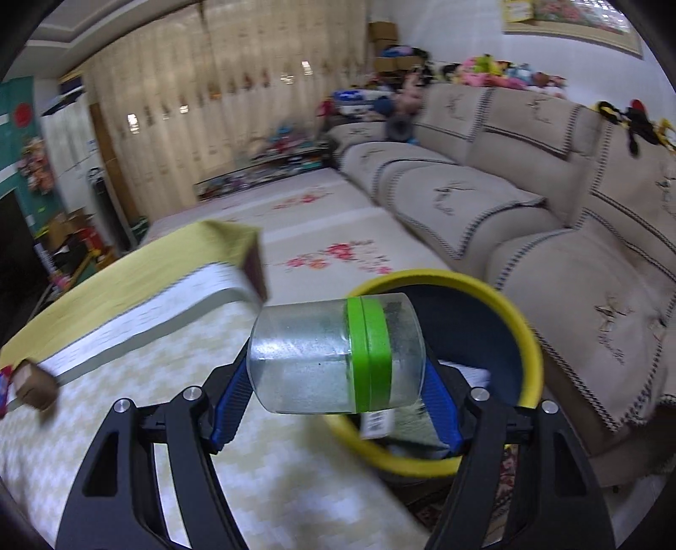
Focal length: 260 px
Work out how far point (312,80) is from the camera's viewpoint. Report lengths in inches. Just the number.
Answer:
80.4
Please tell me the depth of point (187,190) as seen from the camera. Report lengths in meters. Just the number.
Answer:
2.286
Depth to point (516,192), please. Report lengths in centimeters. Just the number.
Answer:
88.4
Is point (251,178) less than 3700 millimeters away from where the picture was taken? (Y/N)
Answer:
Y
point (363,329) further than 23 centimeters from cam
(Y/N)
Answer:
N
